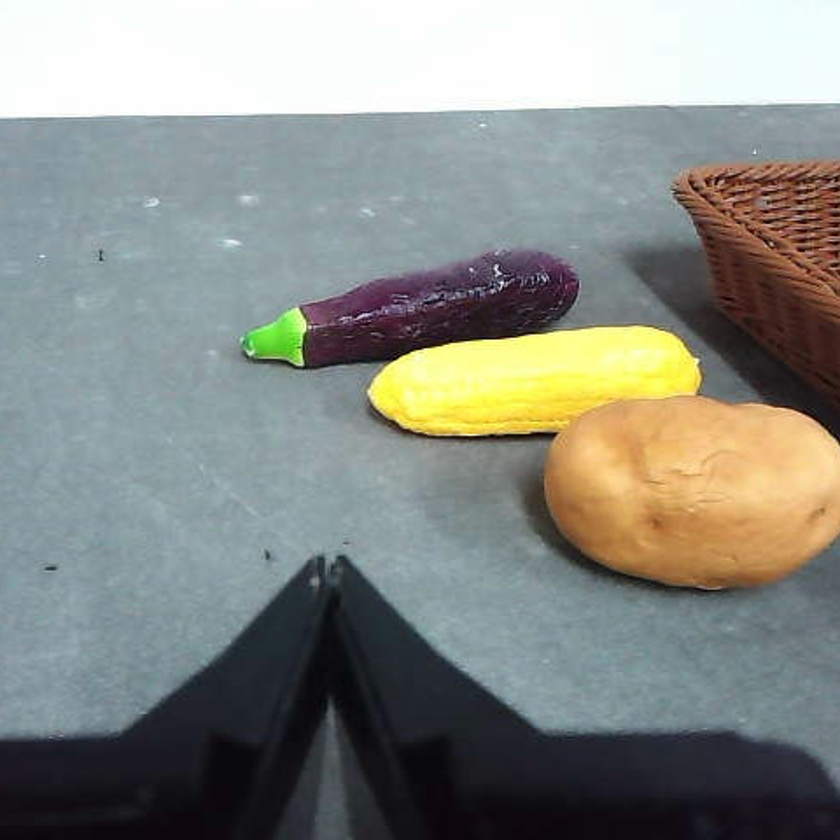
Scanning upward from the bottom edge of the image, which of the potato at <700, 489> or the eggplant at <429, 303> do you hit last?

the eggplant

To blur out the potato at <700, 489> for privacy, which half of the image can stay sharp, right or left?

left

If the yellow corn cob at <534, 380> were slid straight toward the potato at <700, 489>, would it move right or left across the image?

right

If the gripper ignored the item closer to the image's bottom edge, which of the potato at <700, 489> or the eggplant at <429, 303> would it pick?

the eggplant

